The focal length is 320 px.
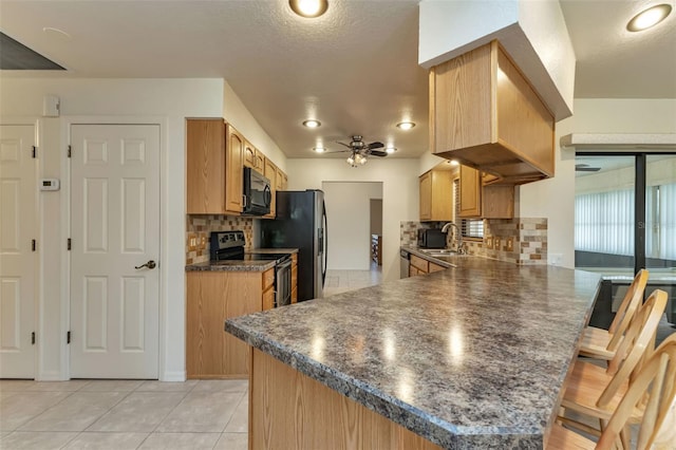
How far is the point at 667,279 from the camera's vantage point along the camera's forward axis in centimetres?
286

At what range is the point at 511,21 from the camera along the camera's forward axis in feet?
4.14

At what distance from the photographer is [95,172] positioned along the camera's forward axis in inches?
97.3

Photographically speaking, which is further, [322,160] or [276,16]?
[322,160]

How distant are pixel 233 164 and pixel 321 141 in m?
1.86

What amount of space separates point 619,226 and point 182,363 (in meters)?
3.99

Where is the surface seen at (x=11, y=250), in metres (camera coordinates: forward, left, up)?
(2.46, 2.54, -0.20)

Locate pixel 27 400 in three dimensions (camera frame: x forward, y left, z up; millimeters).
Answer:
(2160, 2113, -1198)

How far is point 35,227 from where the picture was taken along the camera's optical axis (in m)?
2.47

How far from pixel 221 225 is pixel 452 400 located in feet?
10.0

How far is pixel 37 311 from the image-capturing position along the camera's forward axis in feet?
8.09

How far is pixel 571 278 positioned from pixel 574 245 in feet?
3.15

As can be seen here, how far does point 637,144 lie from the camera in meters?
2.68

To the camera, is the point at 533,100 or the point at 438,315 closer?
the point at 438,315

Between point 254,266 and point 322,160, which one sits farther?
point 322,160

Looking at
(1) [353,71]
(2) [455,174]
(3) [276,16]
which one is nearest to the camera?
(3) [276,16]

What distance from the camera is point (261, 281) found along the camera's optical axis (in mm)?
2549

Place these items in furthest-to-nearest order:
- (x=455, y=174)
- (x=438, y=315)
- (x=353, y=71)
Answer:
(x=455, y=174), (x=353, y=71), (x=438, y=315)

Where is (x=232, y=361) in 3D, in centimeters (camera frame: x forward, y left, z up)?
(249, 83, -107)

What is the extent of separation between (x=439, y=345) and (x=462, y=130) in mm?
1059

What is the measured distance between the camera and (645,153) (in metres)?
2.89

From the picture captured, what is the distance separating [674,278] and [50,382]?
528 cm

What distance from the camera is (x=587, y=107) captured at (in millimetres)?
2822
